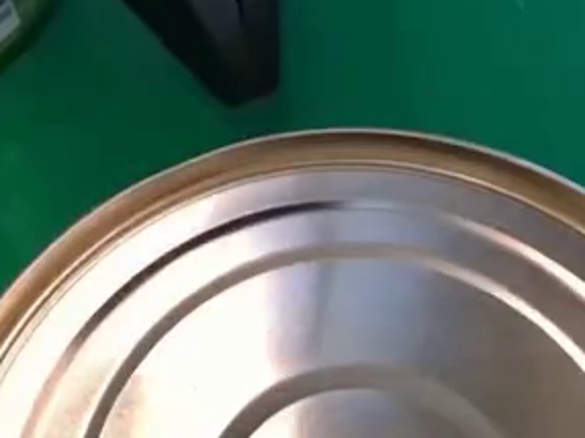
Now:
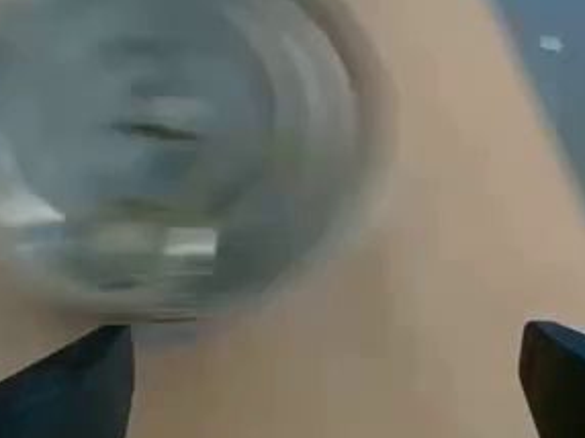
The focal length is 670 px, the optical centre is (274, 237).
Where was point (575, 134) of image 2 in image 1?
out of view
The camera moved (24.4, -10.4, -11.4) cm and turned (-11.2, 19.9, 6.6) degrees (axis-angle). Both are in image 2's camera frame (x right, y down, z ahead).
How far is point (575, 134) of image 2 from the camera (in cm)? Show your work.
In image 1: out of view, so can't triangulate
Depth ≈ 151.4 cm
